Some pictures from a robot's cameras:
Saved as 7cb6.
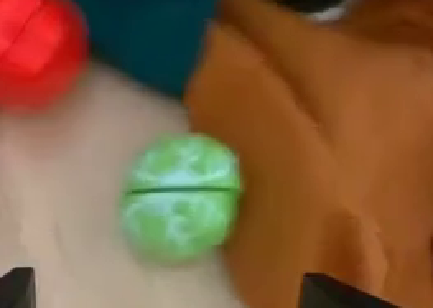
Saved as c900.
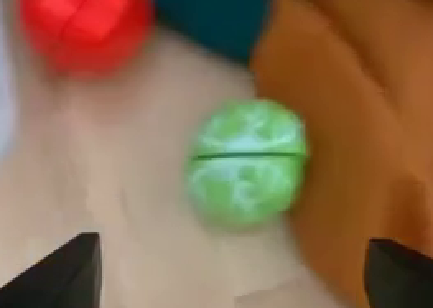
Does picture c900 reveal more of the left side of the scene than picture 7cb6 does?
yes
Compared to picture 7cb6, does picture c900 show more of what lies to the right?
no
